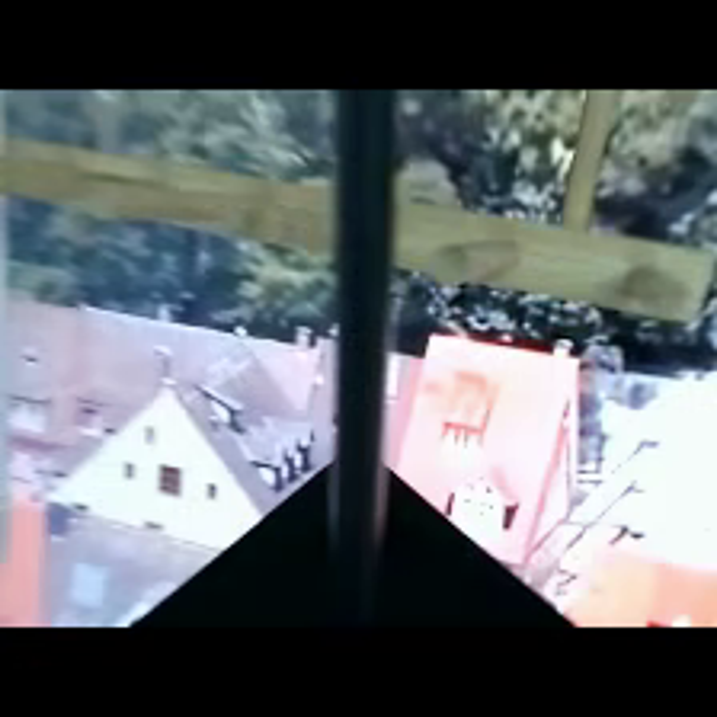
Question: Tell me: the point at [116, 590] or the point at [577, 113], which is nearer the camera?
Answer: the point at [577, 113]

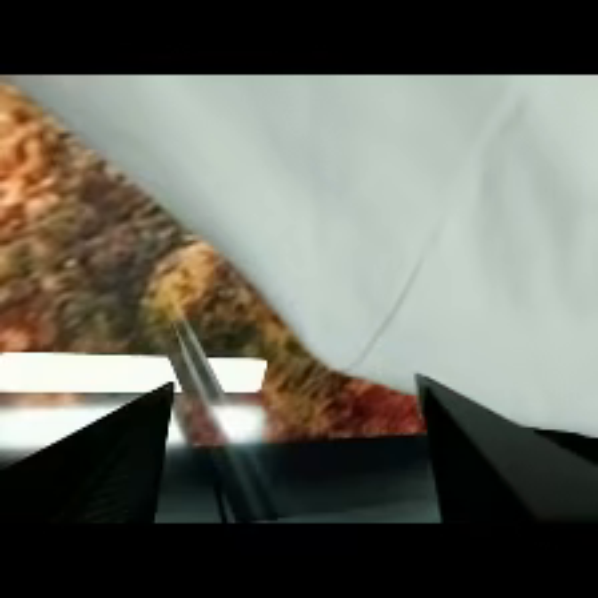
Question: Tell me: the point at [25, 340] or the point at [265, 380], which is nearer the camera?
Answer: the point at [25, 340]

